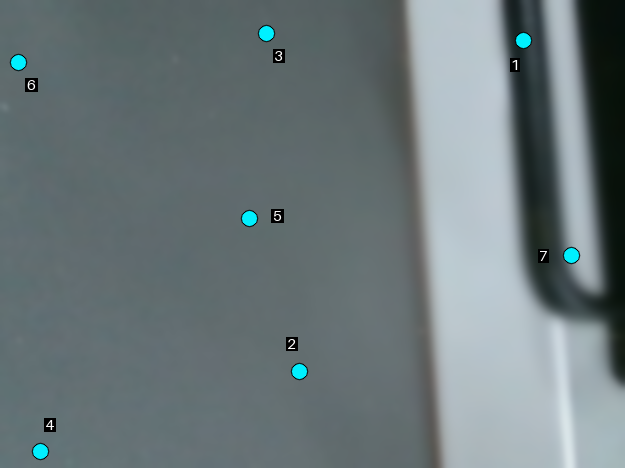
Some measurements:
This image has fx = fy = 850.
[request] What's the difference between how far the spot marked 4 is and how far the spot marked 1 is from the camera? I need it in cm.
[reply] 10.6 cm
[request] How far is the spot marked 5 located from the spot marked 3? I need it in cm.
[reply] 8.5 cm
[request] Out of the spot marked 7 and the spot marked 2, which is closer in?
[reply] The spot marked 7
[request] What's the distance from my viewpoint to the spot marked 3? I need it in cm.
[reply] 38.3 cm
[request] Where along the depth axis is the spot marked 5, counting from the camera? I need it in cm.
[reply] 36.9 cm
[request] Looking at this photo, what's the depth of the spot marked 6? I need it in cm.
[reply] 35.4 cm
